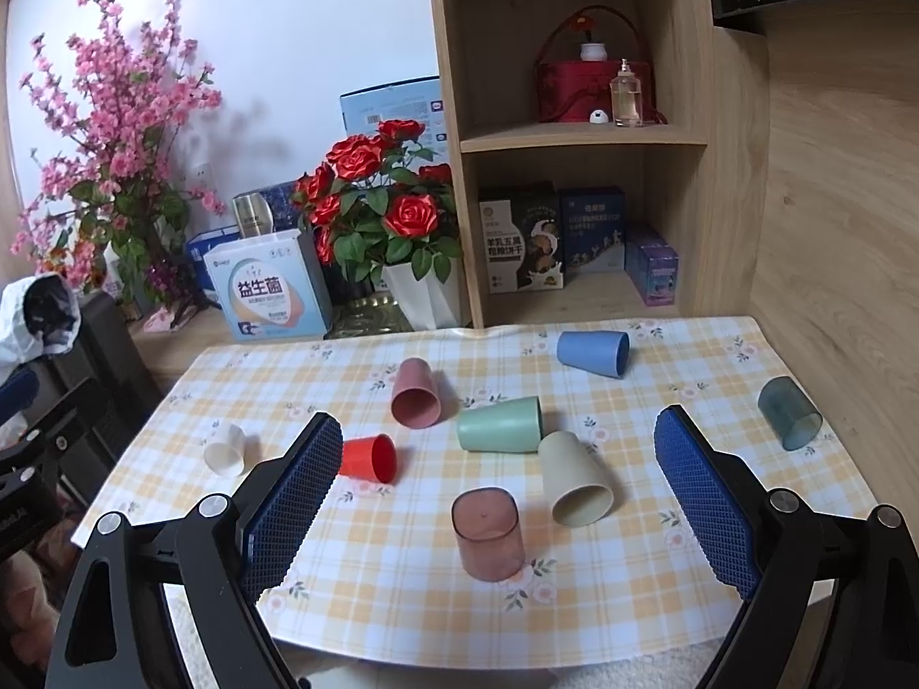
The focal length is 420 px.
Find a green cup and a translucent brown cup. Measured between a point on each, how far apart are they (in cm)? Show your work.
Green cup: pixel (500, 424), depth ≈ 50.6 cm
Translucent brown cup: pixel (486, 543), depth ≈ 33.2 cm
Difference across the image ≈ 6.7 cm
Depth difference = 50.6 - 33.2 = 17.4 cm
Straight-line distance = √(difference across the image² + depth difference²) = √(6.7² + 17.4²) = 18.6 cm
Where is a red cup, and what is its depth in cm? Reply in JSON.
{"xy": [369, 458], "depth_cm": 46.6}
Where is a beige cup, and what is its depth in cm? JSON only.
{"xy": [575, 488], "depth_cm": 39.3}
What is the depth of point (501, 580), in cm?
36.9
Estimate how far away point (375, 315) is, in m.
0.94
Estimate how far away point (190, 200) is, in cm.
102.5
